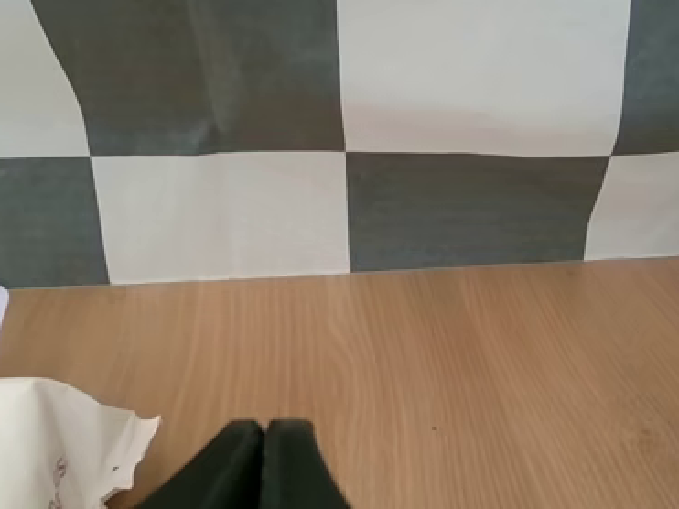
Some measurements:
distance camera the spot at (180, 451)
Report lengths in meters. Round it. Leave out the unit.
0.33
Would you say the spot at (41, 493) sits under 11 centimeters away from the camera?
No
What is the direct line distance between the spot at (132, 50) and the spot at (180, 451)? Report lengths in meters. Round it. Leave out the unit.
0.21
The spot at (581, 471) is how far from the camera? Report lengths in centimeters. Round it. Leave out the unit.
31
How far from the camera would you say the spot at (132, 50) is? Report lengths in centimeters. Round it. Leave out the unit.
38
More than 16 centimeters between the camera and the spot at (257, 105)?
Yes
